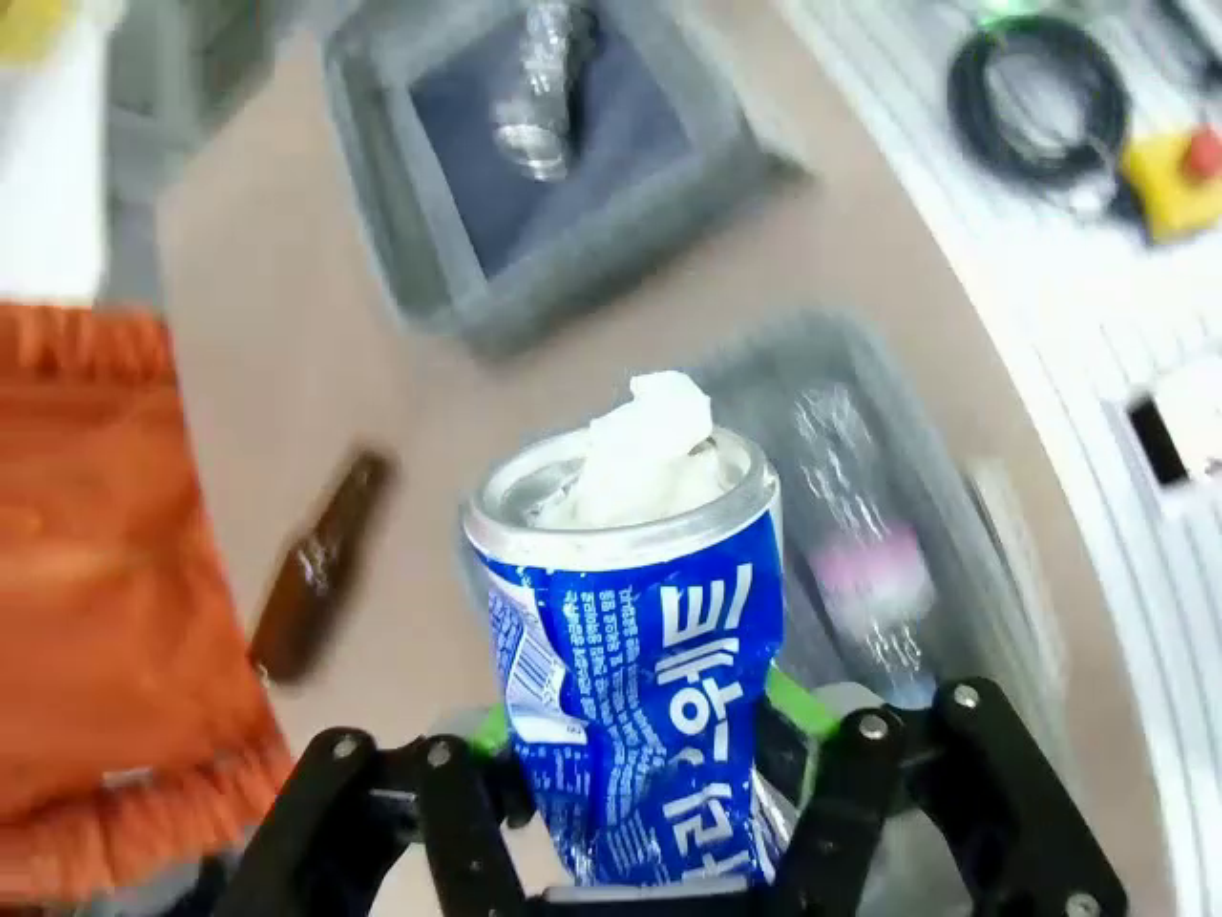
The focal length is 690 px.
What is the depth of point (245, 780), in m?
0.56
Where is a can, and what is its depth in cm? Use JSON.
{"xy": [634, 631], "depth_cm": 10.4}
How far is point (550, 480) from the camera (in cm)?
12.0
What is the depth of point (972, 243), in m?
0.46
